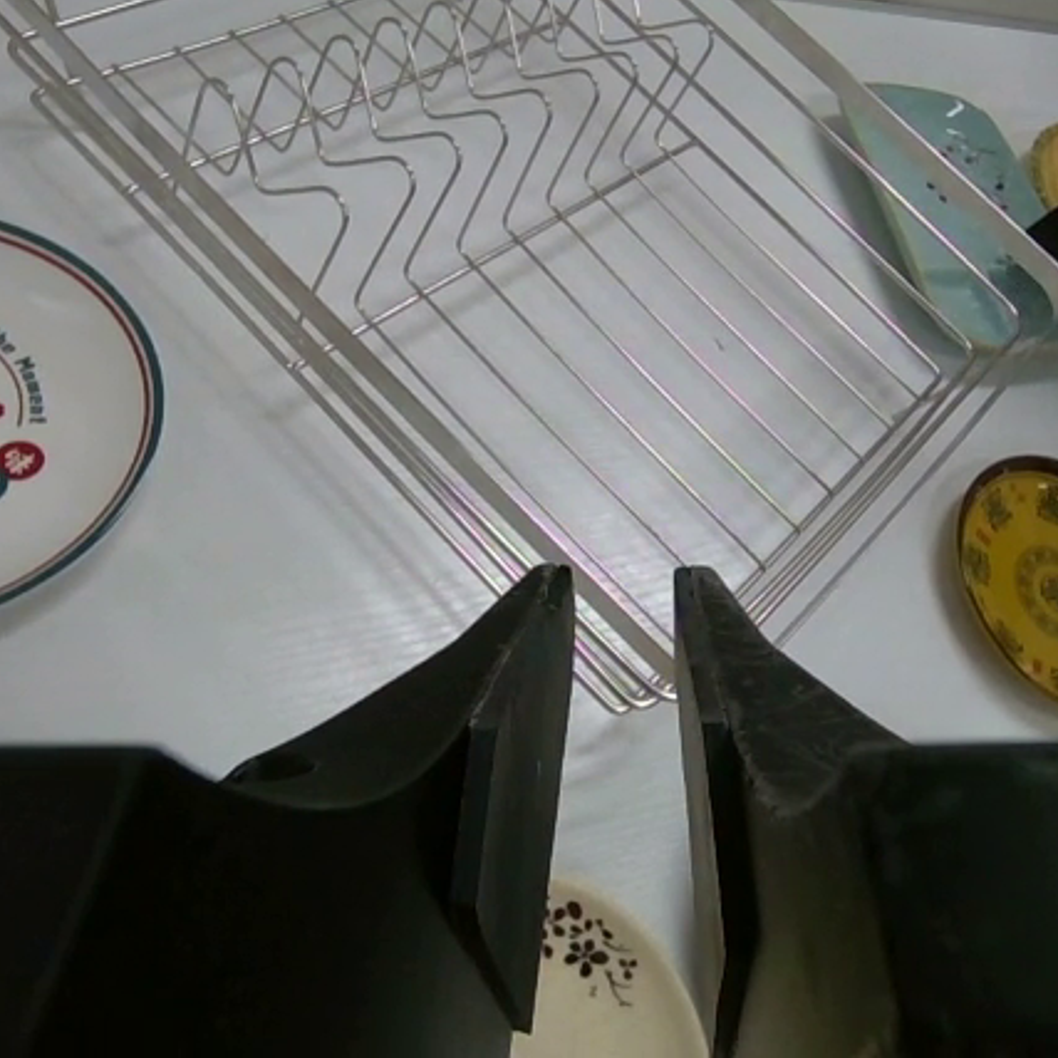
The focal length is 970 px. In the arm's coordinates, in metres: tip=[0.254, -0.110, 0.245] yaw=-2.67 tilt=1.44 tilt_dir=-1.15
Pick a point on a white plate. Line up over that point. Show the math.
White plate: pixel (8, 370)
Going straight down, the gripper lands at: (407, 854)
Error right in the image ≈ -0.175 m
Error up in the image ≈ 0.166 m
Image right, in the arm's axes = (cos(yaw), sin(yaw)) = (cos(-2.67), sin(-2.67)) = (-0.891, -0.454)
Image up, in the arm's axes = (-sin(yaw), cos(yaw)) = (0.454, -0.891)
Move = error right × image right + error up × image up = -0.175 × (-0.891, -0.454) + 0.166 × (0.454, -0.891) = (0.231, -0.068) m
Goal = tip + move = (0.254, -0.110) + (0.231, -0.068) = (0.485, -0.178) m
Distance to move = √(0.231² + (-0.068)²) = 0.241 m
Lined up to begin with (within 0.02 m)? 0.241 ≥ 0.02, so no
